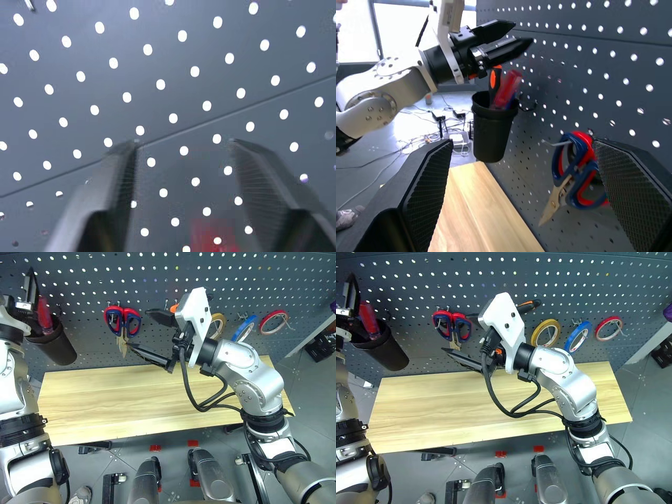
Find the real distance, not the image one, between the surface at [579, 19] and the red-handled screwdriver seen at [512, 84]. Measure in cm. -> 12.3 centimeters.
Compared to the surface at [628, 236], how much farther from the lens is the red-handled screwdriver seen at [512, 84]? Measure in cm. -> 24.0 centimeters.
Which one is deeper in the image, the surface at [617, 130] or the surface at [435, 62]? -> The surface at [435, 62].
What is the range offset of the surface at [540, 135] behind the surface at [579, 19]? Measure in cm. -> 10.4 centimeters.
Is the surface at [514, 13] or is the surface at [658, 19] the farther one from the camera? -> The surface at [514, 13].
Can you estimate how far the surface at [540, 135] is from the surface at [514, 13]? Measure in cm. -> 21.3 centimeters.
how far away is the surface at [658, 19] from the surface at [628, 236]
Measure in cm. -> 17.6 centimeters.
